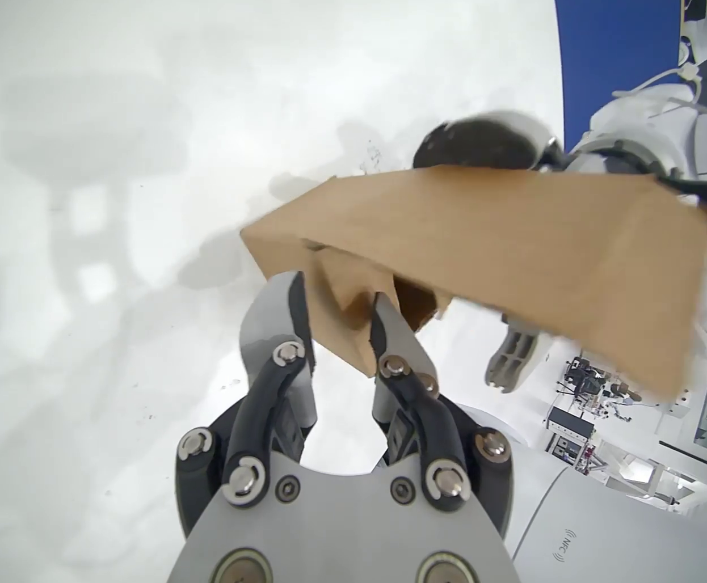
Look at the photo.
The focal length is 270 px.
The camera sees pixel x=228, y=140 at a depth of 0.142 m.
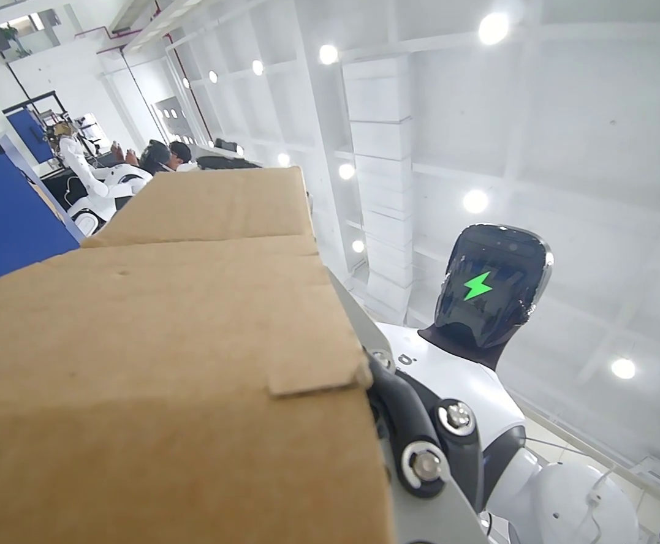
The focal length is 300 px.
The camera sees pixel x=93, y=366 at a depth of 0.052 m.
